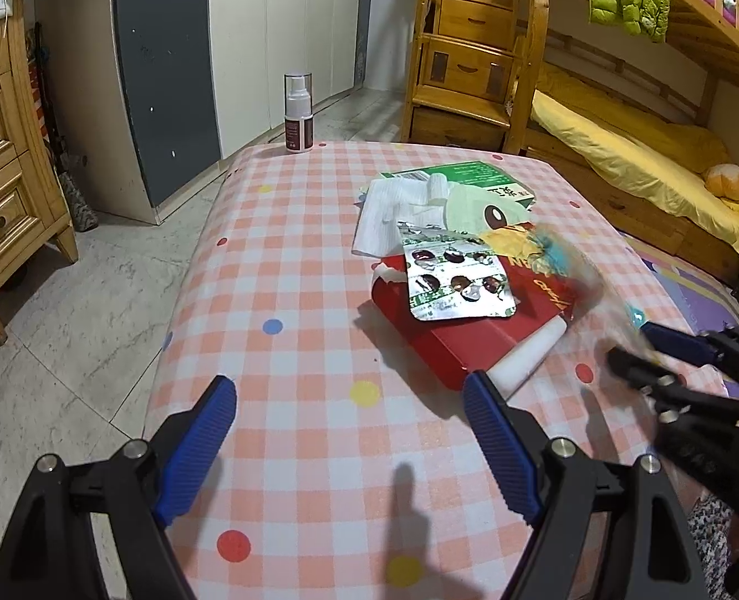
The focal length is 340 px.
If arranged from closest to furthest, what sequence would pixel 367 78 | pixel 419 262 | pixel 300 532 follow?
1. pixel 300 532
2. pixel 419 262
3. pixel 367 78

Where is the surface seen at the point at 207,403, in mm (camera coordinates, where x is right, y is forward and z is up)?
(-48, 91, -31)

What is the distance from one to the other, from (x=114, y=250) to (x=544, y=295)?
1124 millimetres

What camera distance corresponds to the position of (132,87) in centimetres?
61.7

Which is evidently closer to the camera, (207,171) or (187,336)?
(187,336)

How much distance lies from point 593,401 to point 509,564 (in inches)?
4.38

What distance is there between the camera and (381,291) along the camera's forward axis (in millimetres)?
186

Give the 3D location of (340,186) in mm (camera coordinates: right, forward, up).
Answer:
(-27, 313, 109)

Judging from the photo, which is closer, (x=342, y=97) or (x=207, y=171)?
(x=207, y=171)

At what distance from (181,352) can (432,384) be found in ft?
0.471

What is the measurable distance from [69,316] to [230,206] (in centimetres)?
78.6

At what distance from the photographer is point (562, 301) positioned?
0.607 feet

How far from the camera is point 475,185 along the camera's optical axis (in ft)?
0.939

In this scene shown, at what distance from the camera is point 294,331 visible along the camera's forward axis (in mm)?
191

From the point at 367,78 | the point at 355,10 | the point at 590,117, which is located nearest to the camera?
the point at 590,117

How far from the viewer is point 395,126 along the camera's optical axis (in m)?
1.725

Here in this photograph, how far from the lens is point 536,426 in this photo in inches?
3.30

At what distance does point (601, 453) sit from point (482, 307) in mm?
114

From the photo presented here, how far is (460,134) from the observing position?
4.292 feet

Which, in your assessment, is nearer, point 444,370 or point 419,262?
point 444,370

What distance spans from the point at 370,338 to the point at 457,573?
13.3cm

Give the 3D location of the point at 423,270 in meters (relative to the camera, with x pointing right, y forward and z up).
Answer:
(0.028, 0.177, 0.016)

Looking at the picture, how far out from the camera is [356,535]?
11.9 centimetres
